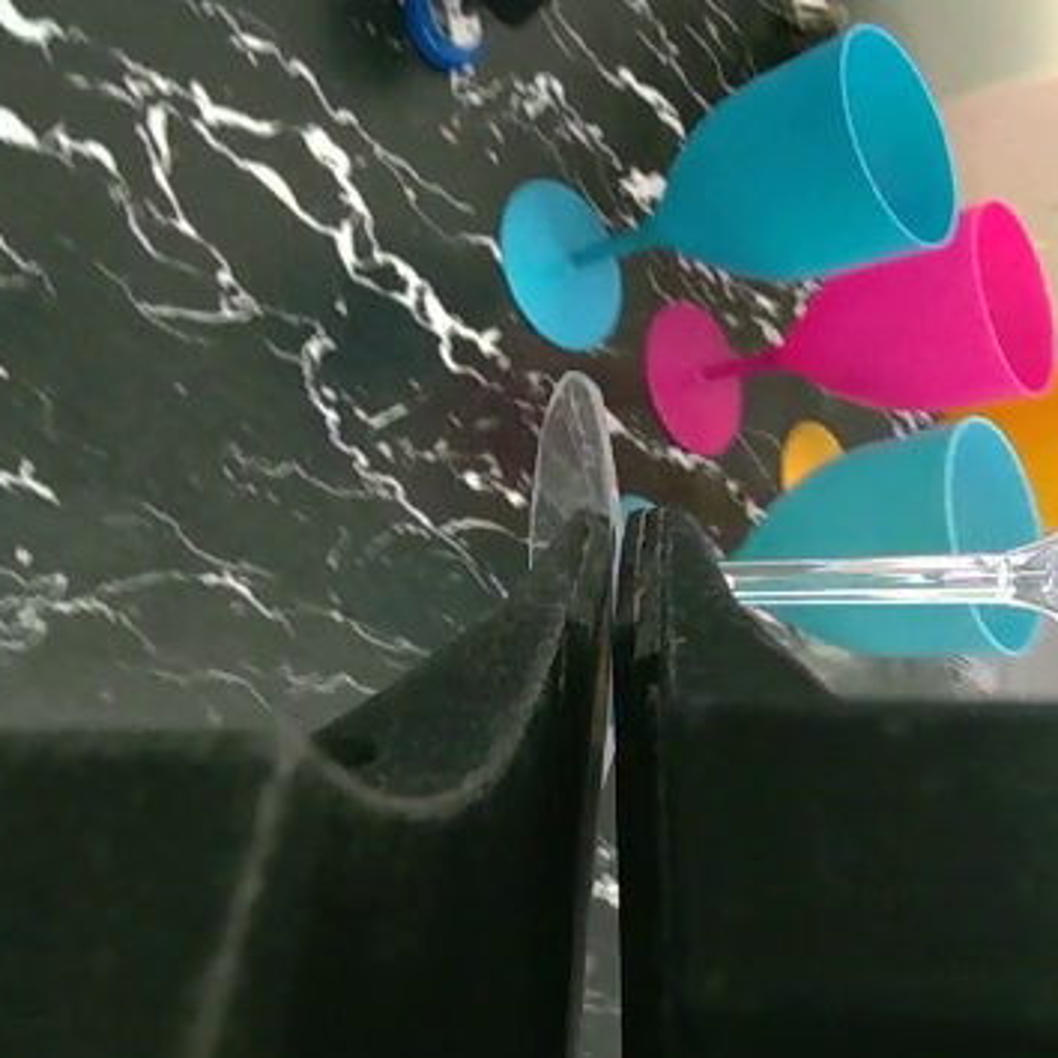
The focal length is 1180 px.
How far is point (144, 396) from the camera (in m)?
0.347
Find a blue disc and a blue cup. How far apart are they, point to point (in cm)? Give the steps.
Blue disc: at (572, 306), depth ~ 50.8 cm
Blue cup: at (942, 488), depth ~ 38.9 cm
Gap across the image ~ 15.0 cm
Depth gap = 50.8 - 38.9 = 11.9 cm
Straight-line distance = sqrt(gap across the image**2 + depth gap**2) = sqrt(15.0**2 + 11.9**2) = 19.1 cm
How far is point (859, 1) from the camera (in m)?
0.665
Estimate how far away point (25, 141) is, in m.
0.333
